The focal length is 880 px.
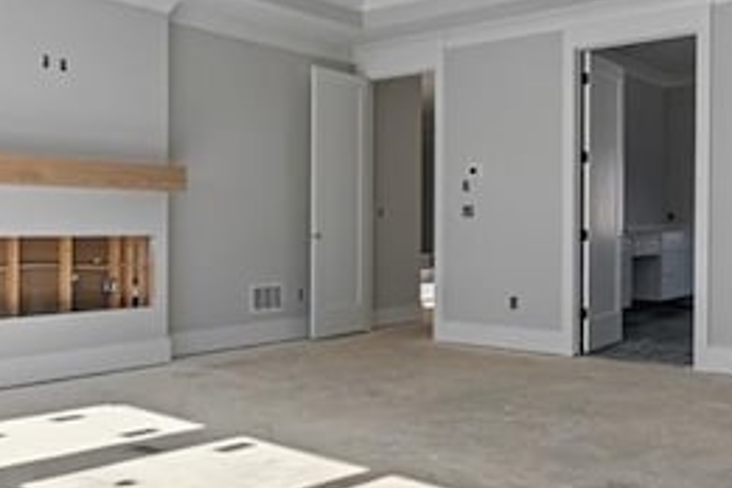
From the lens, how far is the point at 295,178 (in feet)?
25.9

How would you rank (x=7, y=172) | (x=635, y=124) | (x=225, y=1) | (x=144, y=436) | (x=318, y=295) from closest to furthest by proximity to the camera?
1. (x=144, y=436)
2. (x=7, y=172)
3. (x=225, y=1)
4. (x=318, y=295)
5. (x=635, y=124)

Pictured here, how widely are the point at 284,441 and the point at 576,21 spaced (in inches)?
174

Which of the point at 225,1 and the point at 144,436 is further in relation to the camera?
the point at 225,1

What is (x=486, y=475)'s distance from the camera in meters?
3.74

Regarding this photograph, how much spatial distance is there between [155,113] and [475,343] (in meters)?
3.35

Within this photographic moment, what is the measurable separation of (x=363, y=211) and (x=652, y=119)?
465 cm

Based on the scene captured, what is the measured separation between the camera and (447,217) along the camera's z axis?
7.92 metres

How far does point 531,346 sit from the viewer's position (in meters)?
7.36

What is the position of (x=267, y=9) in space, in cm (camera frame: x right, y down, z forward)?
(-81, -189, 700)

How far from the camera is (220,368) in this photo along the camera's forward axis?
20.8ft

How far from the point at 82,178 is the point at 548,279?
12.4 ft

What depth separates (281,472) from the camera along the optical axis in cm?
372

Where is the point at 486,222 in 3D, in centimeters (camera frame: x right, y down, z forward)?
(102, -19, 765)

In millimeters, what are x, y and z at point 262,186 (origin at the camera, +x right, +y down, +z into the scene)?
(-922, -504, 7577)

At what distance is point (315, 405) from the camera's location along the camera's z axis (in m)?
5.12

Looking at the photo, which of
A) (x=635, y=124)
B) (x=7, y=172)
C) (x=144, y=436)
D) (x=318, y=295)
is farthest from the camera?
(x=635, y=124)

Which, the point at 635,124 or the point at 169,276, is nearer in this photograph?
the point at 169,276

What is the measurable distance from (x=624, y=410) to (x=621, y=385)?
81 centimetres

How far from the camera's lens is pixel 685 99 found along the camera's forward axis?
11607 mm

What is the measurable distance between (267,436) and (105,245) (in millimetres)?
2644

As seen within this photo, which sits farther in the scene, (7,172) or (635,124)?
(635,124)

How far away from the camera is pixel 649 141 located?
11.1m
